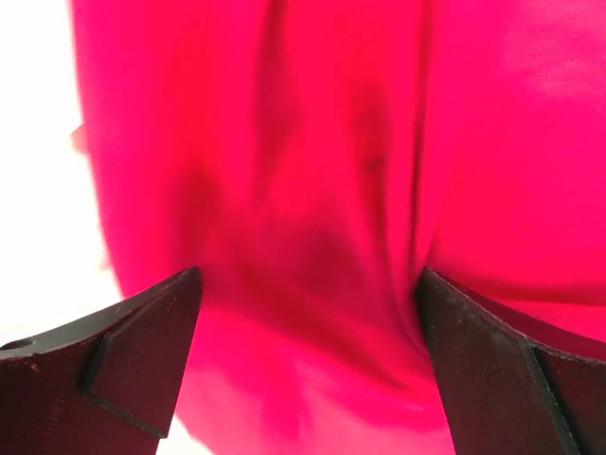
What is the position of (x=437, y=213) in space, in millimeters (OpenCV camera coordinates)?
(45, -7, 131)

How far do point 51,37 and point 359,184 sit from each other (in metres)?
0.151

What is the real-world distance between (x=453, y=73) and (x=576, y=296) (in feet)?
0.294

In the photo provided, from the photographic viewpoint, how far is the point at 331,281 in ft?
0.469

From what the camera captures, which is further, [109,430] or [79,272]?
[79,272]

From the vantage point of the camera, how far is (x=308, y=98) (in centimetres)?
12.6

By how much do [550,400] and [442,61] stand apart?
9.7 cm

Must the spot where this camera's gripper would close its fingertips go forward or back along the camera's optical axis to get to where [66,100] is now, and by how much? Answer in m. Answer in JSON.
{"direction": "forward", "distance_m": 0.022}

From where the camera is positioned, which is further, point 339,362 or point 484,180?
point 339,362

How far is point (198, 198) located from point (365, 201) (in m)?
0.063

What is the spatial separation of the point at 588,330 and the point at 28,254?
285 mm

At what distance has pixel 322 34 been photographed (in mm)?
119

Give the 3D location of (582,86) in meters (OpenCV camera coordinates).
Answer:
(0.084, -0.045, 0.113)

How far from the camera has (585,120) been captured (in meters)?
0.115

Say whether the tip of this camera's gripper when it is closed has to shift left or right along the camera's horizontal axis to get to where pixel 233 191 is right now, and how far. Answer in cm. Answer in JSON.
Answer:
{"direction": "left", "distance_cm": 2.7}

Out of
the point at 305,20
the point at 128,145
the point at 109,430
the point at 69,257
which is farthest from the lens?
the point at 69,257

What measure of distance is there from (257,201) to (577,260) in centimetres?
11.4

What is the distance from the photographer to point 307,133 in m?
0.129

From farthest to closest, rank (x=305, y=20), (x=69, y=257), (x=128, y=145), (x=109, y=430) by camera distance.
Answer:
1. (x=69, y=257)
2. (x=128, y=145)
3. (x=305, y=20)
4. (x=109, y=430)

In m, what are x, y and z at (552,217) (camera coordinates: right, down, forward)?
(0.083, -0.005, 0.126)

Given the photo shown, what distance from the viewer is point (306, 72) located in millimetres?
123

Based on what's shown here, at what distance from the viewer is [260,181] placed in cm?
13.6

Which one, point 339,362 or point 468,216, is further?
point 339,362

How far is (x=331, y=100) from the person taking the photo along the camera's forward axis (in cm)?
12.5

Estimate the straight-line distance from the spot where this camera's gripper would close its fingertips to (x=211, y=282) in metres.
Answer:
0.039

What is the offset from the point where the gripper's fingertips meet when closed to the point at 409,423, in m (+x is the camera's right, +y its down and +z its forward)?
(0.042, 0.060, 0.003)

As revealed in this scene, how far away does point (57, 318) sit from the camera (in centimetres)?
23.5
